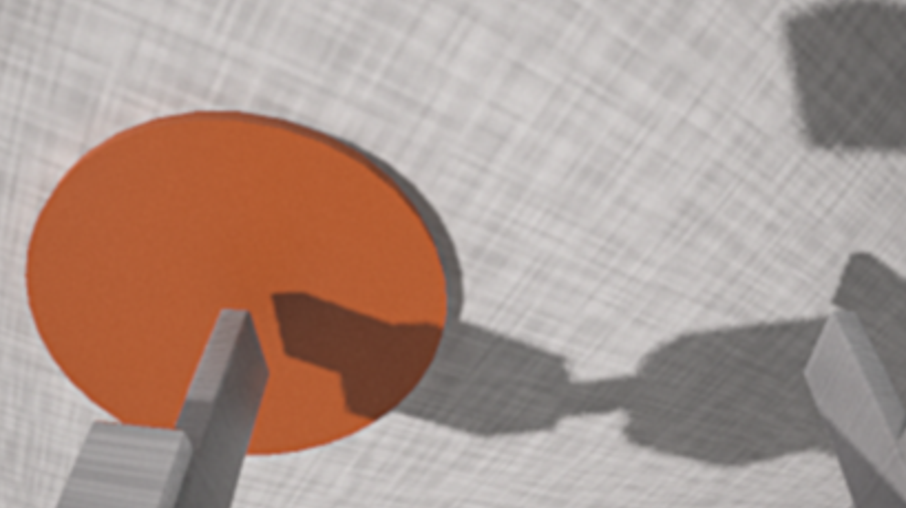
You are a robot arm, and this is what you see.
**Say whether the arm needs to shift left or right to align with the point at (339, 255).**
Left.

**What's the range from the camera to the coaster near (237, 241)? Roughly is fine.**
4 inches.

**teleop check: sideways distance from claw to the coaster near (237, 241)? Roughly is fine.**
Left: 2 inches.

